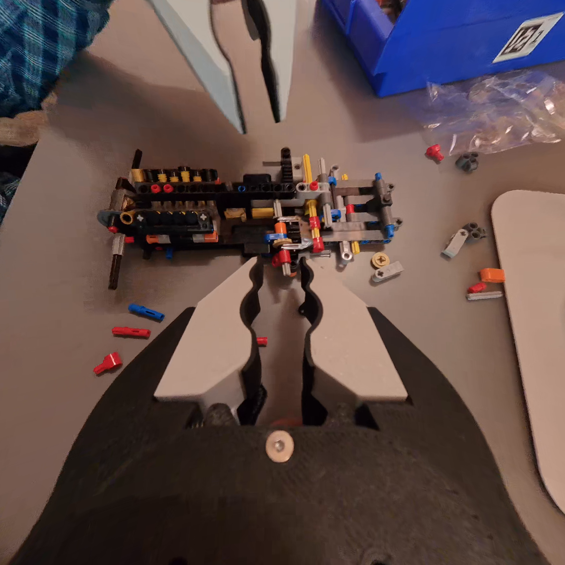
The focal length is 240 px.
Query: Tell me the distance from the viewpoint to pixel (x=367, y=243). Use a full sentence.
Result: The scene depth at pixel (x=367, y=243) is 18.3 cm.
Query: Say how far pixel (x=241, y=350) is from pixel (x=207, y=230). Use a full sentence.
Result: Pixel (x=207, y=230) lies at a distance from pixel (x=241, y=350) of about 10.6 cm.
Query: Pixel (x=287, y=141) — depth? Use a full sentence.
Result: Along the camera's viewing axis, pixel (x=287, y=141) is 21.7 cm out.
